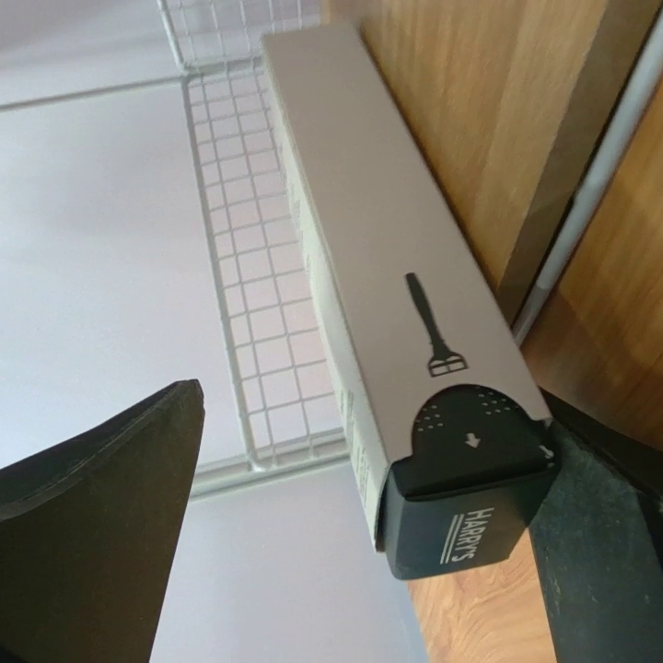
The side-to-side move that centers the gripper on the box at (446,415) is 1.8 centimetres right.
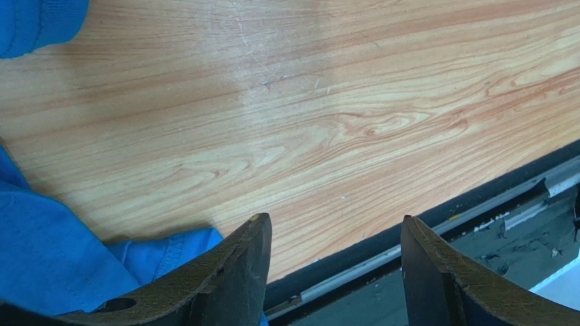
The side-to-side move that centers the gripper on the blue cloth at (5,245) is 12.2 centimetres left.
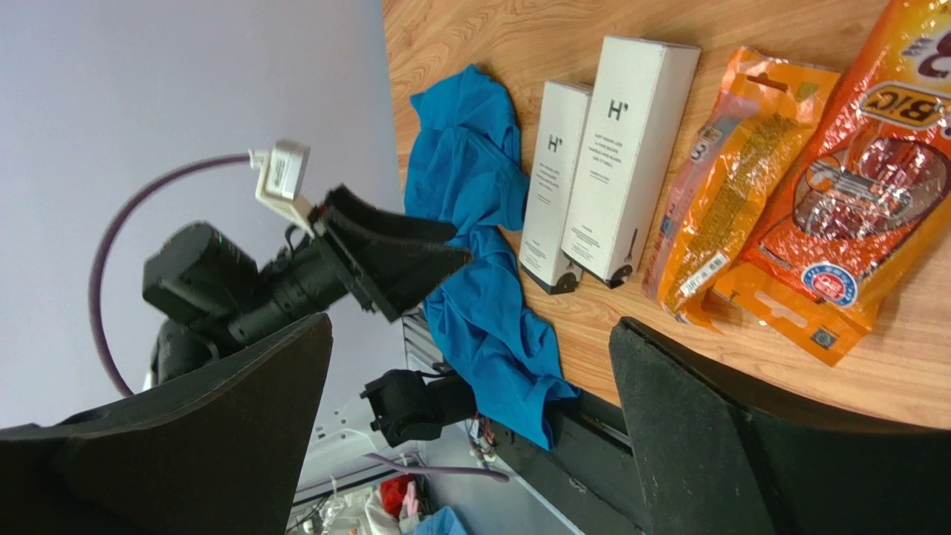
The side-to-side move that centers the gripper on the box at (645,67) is 11.1 centimetres right.
